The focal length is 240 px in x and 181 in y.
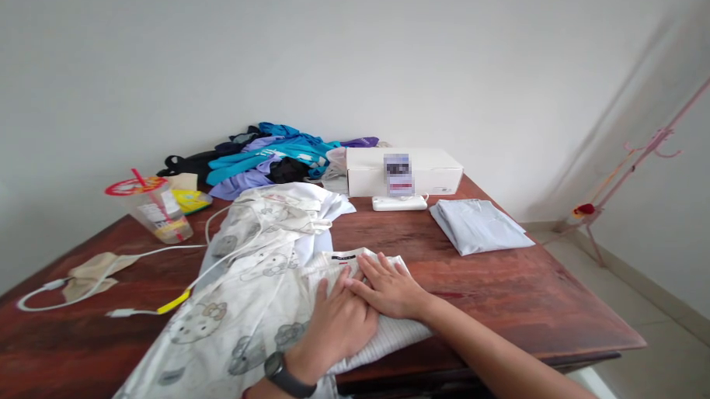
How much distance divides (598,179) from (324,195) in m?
1.635

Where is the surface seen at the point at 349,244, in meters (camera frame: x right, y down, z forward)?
(-0.009, 0.132, 0.546)

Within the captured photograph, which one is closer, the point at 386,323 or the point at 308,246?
the point at 386,323

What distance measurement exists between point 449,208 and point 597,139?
119.5 cm

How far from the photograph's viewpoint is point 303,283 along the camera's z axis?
443 mm

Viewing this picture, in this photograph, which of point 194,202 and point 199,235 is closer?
point 199,235

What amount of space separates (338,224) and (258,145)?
48.8cm

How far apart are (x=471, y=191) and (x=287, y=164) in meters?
0.612

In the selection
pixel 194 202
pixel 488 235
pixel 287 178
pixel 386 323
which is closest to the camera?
pixel 386 323

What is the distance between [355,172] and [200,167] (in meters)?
0.489

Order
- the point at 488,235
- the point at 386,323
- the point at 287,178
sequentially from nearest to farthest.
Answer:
the point at 386,323, the point at 488,235, the point at 287,178

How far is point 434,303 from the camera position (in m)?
0.333

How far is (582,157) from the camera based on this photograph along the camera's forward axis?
115.0 cm

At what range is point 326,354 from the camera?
1.013 ft

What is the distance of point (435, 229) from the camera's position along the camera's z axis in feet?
1.909

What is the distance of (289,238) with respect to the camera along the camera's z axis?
52.3 centimetres

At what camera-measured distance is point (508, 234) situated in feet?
1.660

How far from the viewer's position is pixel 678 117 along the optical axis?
784 millimetres

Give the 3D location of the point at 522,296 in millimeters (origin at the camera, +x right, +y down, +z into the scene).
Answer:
(304, 231, 406)

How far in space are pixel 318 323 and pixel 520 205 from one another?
1.564 metres

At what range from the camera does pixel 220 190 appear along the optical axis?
2.510 feet

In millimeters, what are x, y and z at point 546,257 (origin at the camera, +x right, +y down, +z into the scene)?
(421, 170, 483)

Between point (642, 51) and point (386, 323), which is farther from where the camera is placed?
point (642, 51)
